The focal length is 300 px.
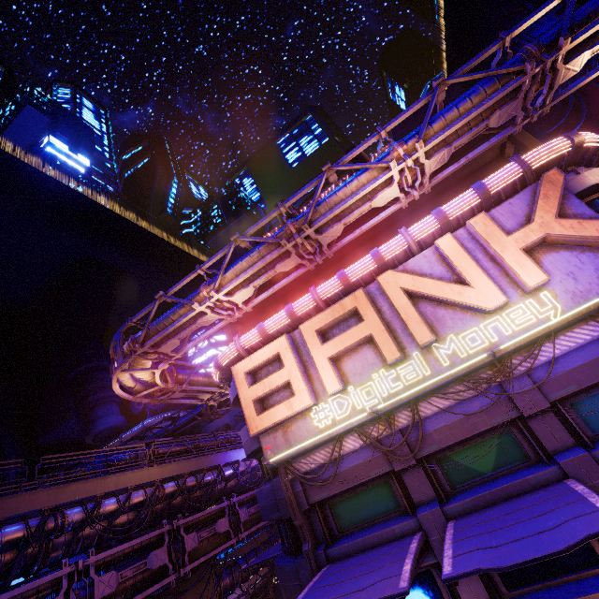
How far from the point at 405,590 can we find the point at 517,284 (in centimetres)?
982

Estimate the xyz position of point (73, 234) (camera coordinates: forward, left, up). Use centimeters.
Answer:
(5706, 4306, 1239)

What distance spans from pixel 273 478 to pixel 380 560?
6316 mm

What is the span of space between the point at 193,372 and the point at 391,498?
15.4 metres

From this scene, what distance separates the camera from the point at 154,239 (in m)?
75.6

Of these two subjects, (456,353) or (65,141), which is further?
(65,141)

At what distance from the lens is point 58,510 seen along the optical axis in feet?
42.2

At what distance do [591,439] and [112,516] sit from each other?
1994cm

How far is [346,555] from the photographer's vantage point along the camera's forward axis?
11.6 metres

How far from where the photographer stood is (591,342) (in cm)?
1022

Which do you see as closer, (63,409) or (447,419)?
(447,419)

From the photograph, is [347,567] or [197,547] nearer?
[347,567]

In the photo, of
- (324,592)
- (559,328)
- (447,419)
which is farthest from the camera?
(447,419)

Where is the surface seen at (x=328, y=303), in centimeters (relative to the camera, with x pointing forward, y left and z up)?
(1503, -143, -21)

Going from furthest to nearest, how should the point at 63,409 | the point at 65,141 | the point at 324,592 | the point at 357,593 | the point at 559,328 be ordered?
the point at 65,141, the point at 63,409, the point at 559,328, the point at 324,592, the point at 357,593

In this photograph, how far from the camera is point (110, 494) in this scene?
14.7 meters

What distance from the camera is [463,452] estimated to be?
453 inches

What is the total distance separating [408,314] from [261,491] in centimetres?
1090

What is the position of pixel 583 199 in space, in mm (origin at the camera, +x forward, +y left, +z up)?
(12055, -11433, 4012)

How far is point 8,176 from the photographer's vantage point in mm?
49531

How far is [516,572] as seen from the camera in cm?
992

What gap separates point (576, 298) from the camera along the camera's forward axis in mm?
9906

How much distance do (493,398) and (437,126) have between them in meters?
10.1
